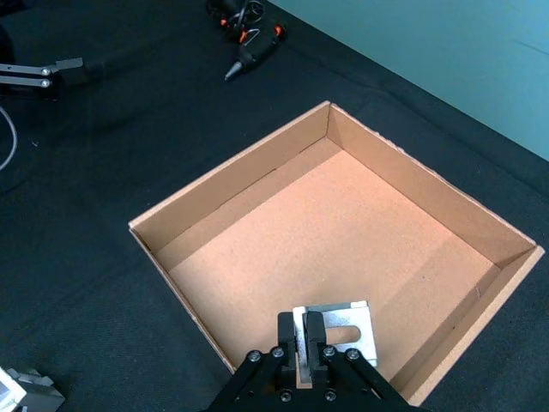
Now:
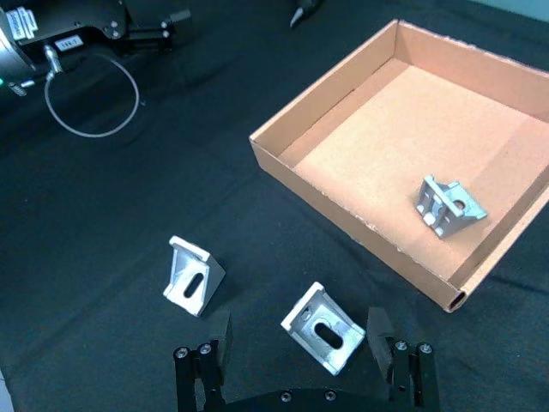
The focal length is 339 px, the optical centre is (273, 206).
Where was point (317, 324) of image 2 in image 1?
out of view
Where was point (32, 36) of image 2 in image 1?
out of view
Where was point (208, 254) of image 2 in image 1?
[21, 394]
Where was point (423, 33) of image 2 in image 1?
[354, 121]
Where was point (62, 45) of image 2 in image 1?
out of view
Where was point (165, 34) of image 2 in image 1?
[45, 83]
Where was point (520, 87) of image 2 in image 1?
[445, 203]
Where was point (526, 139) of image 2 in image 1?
[445, 262]
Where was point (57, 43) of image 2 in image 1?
out of view
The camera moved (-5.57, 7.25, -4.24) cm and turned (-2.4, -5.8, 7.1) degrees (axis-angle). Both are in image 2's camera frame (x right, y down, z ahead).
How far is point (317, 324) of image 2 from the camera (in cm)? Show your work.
Same point in image 1: out of view, so can't triangulate
Depth by eye: about 23.5 cm
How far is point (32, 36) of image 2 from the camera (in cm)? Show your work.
Same point in image 1: out of view, so can't triangulate
Depth by eye: about 27.9 cm
